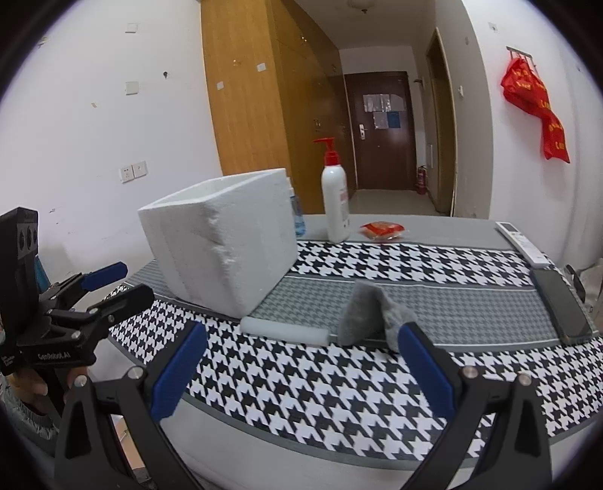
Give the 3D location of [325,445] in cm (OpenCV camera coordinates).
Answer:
(1.9, 15.1, 13.8)

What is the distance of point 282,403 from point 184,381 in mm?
134

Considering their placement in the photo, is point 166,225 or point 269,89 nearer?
point 166,225

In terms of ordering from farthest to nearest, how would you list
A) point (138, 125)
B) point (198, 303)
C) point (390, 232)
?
point (138, 125) → point (390, 232) → point (198, 303)

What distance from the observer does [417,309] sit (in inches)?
10.04

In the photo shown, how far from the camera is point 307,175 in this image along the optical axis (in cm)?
174.1

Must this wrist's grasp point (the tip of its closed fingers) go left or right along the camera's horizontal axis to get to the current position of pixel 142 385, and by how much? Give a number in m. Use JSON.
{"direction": "left", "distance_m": 0.057}

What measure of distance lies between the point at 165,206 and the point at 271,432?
268 millimetres

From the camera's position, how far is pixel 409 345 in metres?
0.093

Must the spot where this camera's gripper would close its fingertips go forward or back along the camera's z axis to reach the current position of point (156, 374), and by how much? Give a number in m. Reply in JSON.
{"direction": "back", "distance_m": 0.065}

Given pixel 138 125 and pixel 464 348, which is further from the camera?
pixel 138 125

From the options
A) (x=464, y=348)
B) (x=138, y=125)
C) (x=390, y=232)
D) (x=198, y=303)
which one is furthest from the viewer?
(x=138, y=125)

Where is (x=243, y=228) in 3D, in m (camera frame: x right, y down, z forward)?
(-0.069, -0.033, 0.268)

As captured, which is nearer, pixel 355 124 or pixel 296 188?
pixel 296 188

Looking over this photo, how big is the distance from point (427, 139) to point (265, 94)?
2.652 metres

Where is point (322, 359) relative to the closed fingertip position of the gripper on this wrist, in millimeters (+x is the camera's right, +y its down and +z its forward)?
(21, 69, 92)

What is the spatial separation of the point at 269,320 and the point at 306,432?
0.156 metres

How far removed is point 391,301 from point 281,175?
9.42 inches

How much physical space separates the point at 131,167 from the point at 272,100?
963 mm

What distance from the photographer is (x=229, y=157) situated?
1.576 meters

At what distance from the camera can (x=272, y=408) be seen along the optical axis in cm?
17.6

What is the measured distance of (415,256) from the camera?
36.1 centimetres

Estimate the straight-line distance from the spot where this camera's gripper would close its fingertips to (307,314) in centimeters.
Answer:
16.0

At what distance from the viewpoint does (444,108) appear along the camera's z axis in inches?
71.39

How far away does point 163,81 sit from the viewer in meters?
0.958

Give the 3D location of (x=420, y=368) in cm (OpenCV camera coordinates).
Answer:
(5.0, 4.7, 8.0)

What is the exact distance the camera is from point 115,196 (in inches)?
34.82
